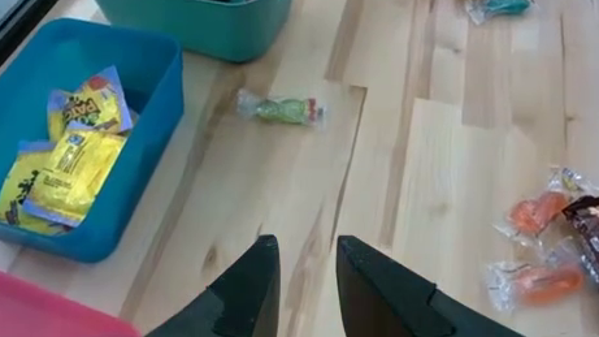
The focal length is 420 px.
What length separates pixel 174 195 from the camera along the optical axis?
33.2cm

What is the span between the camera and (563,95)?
407 millimetres

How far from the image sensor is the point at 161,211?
324 millimetres

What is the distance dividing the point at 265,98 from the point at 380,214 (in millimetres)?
149

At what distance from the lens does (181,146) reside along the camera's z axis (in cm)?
35.8

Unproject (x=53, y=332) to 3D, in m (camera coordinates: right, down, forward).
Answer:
(-0.166, 0.111, 0.269)

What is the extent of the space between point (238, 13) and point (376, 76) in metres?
0.14

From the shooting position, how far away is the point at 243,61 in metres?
0.41

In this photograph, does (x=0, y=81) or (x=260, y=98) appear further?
(x=260, y=98)

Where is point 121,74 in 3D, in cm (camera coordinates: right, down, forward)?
(-16.2, -8.5, 37.3)

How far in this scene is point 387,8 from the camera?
1.532ft

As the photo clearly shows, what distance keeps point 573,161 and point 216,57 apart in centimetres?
33.2

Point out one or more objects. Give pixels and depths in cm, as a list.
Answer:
- blue bin [8,156]: 32.3 cm

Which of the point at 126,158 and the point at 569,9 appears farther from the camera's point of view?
the point at 569,9

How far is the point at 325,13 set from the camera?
1.504 ft

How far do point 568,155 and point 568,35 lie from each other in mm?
158

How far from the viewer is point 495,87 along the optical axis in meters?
0.41

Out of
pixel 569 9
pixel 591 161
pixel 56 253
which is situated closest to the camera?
pixel 56 253
